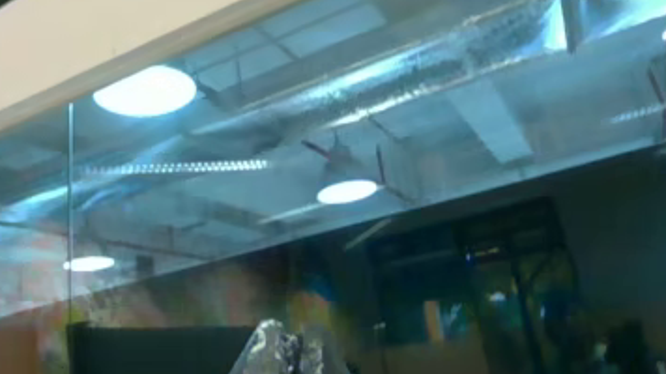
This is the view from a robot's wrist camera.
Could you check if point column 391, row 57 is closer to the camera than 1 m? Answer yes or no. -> No
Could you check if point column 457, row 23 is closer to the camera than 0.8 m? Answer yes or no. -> No
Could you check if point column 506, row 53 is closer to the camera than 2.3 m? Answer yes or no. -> Yes
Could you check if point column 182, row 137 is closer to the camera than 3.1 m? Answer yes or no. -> Yes
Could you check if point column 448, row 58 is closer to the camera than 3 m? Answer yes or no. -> Yes
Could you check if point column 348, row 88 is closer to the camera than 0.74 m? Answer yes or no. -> No
